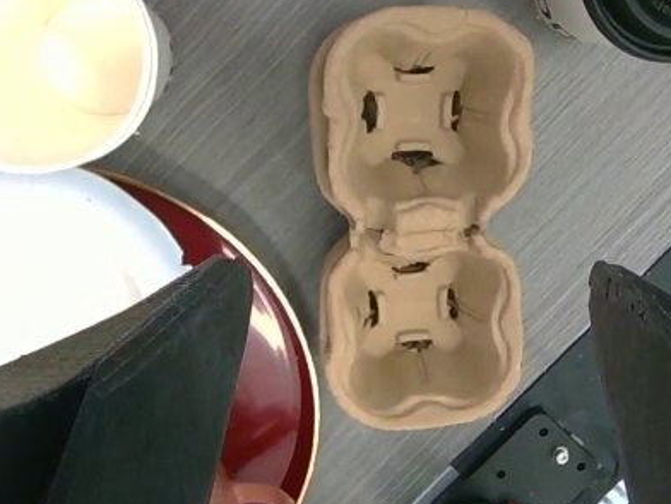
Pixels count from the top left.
forward gripper travel left to the brown pulp cup carrier at 421,90 (centimetres) = 18.7
